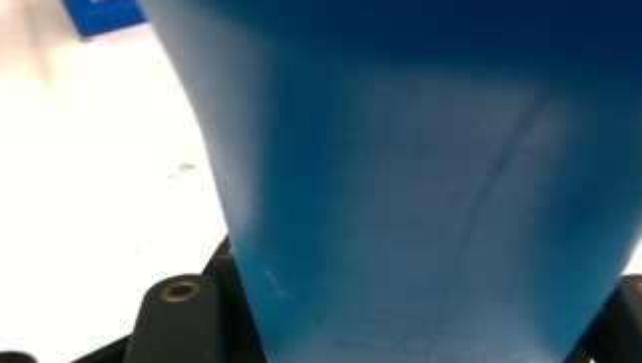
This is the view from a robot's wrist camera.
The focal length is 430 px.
Of the two, pixel <112, 180> and pixel <128, 68>, the farther is pixel <128, 68>.
Pixel <16, 288> is at a depth of 22 cm.
From the viewpoint of this photo, pixel <216, 338> is 6 cm away.
Of pixel <80, 40> and pixel <148, 176>, the one sitting further away is pixel <80, 40>.
Pixel <114, 56> has a depth from the camera of 35 cm.
Pixel <16, 288> lies at a distance from pixel <112, 180> of about 7 cm.
Measured in 3D, the distance from pixel <128, 68> to pixel <216, 338> is 33 cm.
